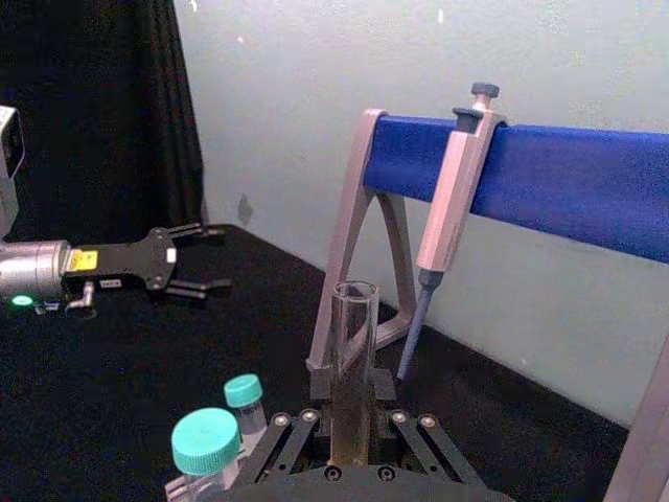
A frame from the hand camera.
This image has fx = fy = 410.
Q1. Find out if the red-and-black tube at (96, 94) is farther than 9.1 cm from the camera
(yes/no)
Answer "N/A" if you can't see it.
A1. N/A

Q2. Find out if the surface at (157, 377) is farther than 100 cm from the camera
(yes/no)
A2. no

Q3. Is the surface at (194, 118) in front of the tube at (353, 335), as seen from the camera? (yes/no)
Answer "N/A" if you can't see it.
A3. no

